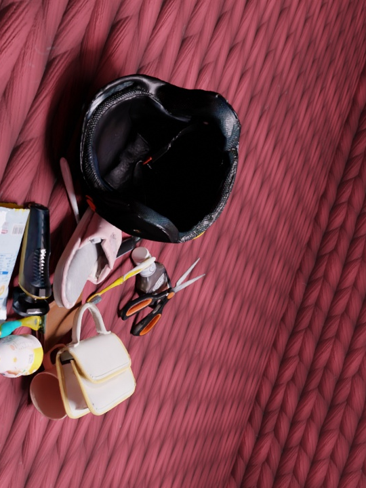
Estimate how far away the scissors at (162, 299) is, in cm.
134.1
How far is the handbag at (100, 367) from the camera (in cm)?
104.6
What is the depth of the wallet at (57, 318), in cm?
104.7
